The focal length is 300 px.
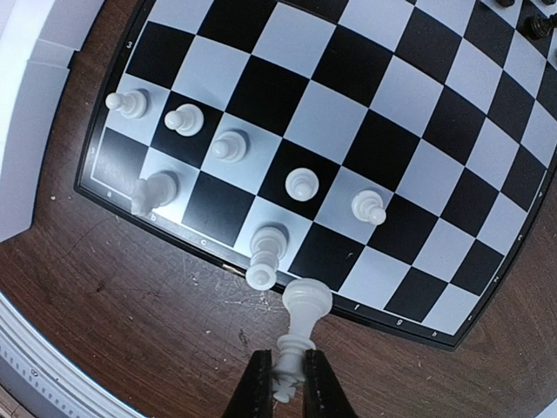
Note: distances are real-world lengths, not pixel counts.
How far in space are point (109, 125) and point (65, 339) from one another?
210 mm

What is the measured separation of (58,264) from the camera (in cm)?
18.5

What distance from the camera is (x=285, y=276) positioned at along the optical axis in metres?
0.158

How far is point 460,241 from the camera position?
0.493ft

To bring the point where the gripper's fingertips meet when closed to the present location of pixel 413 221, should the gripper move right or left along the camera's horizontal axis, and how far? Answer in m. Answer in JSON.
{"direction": "right", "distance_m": 0.069}

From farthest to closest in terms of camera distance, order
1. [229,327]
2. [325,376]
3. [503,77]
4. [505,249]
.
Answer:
[229,327] → [505,249] → [503,77] → [325,376]

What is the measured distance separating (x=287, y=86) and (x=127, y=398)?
303mm

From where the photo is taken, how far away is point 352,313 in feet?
0.536

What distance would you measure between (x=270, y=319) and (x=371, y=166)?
0.381 feet

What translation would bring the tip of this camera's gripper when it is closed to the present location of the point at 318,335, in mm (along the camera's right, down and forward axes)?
(22, 33, 96)

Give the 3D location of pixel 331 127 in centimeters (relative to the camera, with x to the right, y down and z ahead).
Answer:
(2.3, -3.8, 13.8)

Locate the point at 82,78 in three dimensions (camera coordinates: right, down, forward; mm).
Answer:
(-131, -83, 150)

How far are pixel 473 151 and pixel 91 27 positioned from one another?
24.5 cm

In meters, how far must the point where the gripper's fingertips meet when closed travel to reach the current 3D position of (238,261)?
0.074

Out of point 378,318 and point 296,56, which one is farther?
point 378,318

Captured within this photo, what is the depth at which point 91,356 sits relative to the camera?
8.20 inches

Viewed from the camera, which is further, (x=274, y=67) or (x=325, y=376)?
(x=274, y=67)

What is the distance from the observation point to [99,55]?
146 mm

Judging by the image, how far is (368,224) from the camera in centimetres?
14.9

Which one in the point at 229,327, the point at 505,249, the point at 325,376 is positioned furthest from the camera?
the point at 229,327

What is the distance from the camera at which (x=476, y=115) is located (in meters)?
0.132

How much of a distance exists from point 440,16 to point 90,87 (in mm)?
211

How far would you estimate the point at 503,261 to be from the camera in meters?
0.153

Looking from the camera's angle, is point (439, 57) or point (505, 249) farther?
point (505, 249)

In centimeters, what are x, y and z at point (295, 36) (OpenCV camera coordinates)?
(0.6, -8.3, 12.7)

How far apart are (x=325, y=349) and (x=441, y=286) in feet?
0.298

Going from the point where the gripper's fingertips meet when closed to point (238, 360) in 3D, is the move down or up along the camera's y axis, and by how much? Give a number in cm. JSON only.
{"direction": "down", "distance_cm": 5.9}
